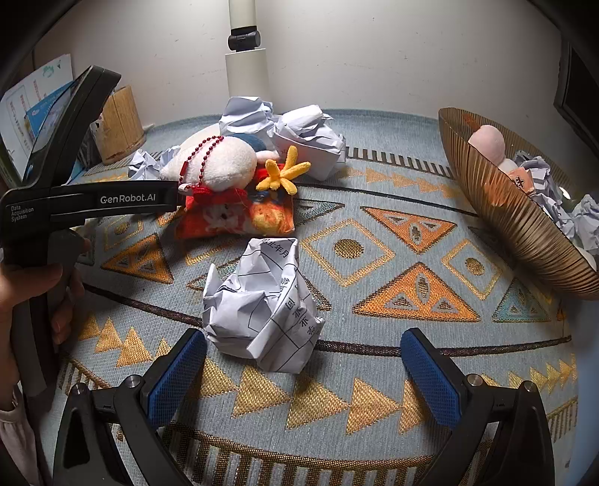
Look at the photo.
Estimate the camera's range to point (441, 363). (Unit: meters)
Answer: 0.07 meters.
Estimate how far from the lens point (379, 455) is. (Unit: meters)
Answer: 0.08 meters.
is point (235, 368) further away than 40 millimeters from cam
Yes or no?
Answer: Yes.
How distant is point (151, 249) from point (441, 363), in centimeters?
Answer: 19 centimeters.
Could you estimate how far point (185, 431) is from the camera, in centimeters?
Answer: 8 centimeters.
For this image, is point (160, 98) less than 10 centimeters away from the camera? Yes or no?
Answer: No.
